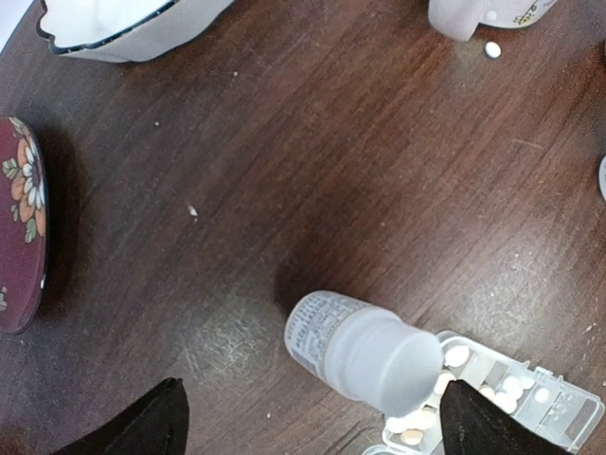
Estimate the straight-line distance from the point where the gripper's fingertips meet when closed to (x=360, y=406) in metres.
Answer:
0.067

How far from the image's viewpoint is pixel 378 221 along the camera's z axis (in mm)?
140

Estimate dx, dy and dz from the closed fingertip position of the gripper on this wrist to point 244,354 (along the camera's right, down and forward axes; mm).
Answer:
(-35, 6, 58)

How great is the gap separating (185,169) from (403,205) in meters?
0.107

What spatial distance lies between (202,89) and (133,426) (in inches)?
5.90

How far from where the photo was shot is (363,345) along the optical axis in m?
0.089

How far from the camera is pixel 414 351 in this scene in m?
0.082

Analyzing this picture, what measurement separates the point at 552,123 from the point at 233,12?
0.595 feet

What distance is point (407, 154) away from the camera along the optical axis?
0.450 feet

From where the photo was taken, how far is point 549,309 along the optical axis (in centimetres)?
13.3

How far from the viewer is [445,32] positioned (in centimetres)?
10.0

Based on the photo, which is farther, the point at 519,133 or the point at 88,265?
the point at 88,265

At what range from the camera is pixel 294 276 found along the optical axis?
5.74 inches

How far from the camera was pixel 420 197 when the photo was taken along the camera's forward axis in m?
0.138

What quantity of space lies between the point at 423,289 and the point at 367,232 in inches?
1.47

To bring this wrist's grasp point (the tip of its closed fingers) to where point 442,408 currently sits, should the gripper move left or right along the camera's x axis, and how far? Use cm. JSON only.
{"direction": "right", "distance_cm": 4.2}

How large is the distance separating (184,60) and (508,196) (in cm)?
18.2

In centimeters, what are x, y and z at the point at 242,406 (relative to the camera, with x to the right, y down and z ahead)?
(-3.7, 9.1, 15.3)

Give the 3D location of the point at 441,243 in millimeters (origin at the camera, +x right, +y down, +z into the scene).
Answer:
(59, 3, 138)

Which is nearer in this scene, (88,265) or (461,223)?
(461,223)

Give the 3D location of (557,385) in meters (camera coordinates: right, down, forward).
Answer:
(0.140, 0.085, 0.131)

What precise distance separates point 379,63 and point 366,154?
4.7cm

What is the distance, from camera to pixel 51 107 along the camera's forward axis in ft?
0.522

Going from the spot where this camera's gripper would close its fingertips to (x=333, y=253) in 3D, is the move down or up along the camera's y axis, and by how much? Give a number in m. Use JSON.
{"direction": "up", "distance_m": 0.045}
